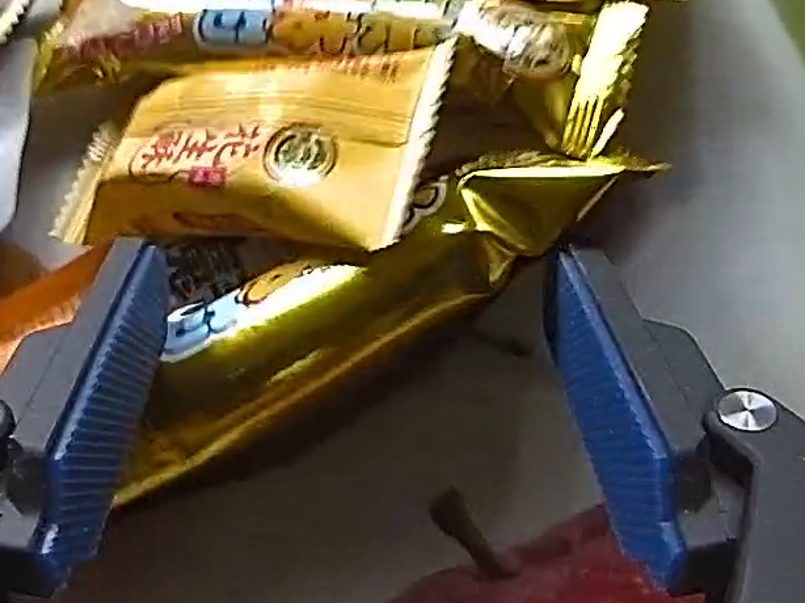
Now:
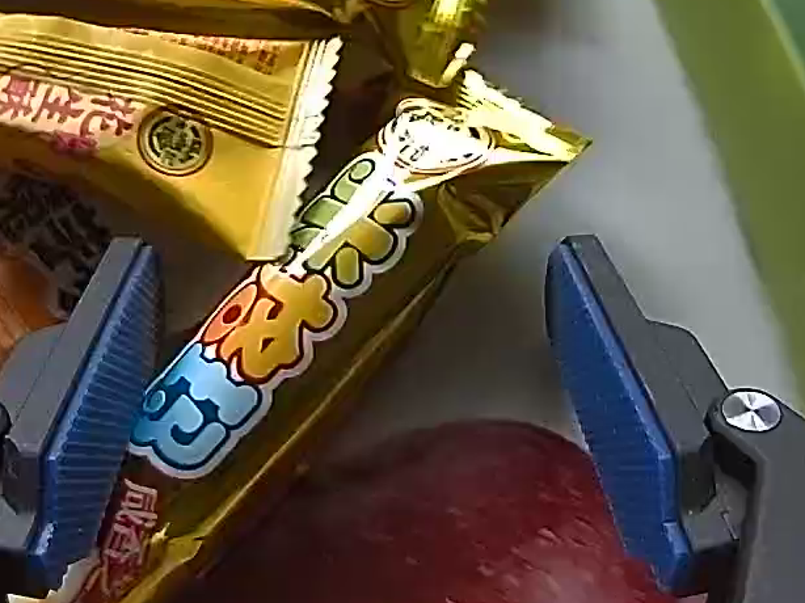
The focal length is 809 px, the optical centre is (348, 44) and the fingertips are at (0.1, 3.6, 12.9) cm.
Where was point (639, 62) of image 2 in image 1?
[788, 113]
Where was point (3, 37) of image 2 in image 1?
[158, 158]
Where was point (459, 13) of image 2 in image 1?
[606, 84]
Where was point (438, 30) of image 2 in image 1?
[587, 102]
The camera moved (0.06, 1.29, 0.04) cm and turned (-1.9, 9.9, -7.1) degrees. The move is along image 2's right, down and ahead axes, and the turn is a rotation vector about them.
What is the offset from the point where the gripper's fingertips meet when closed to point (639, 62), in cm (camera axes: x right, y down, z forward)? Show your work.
Match in image 1: (788, 113)
Lens distortion: too large to triangulate
Depth by eye ~ 15.0 cm
Right of the camera ~ 5.7 cm
Down from the camera ~ 0.3 cm
From the fingertips = (right, down, depth) - fingertips = (5.7, 0.3, 15.0) - (0.1, 3.6, 12.9) = (5.6, -3.3, 2.1) cm
Would closing now pinch that exact spot? no
